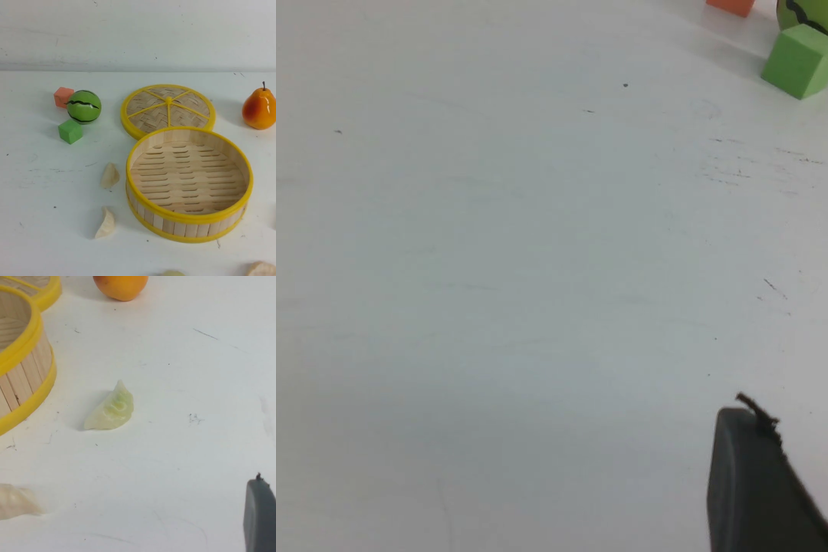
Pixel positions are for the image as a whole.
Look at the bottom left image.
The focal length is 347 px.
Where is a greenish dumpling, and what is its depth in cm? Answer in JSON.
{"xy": [109, 408], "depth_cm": 30.4}
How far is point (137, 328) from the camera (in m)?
0.445
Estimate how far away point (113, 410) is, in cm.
30.5
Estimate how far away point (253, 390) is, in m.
0.342
